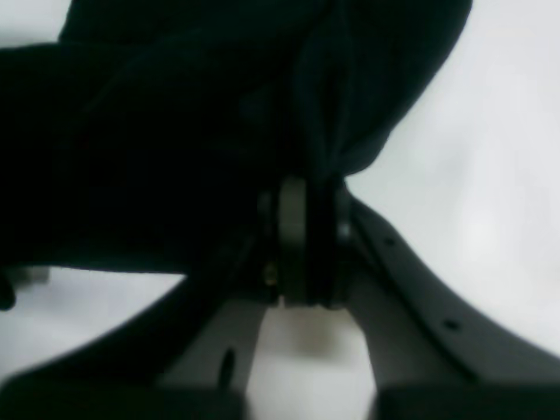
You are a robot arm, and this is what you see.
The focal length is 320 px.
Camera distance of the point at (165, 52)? 13.5 cm
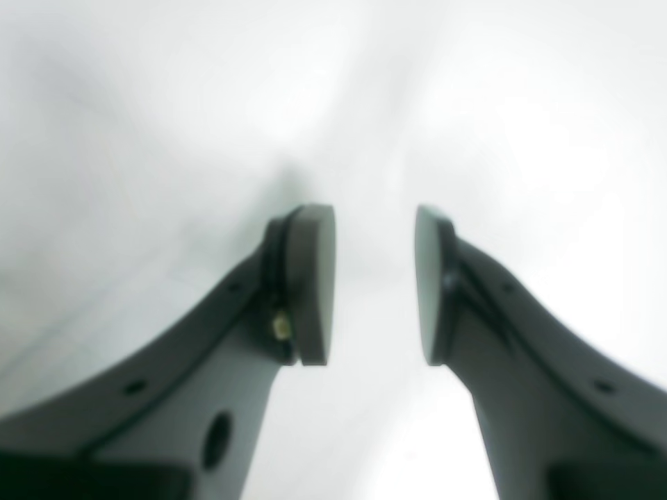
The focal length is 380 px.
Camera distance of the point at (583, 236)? 20.4 cm
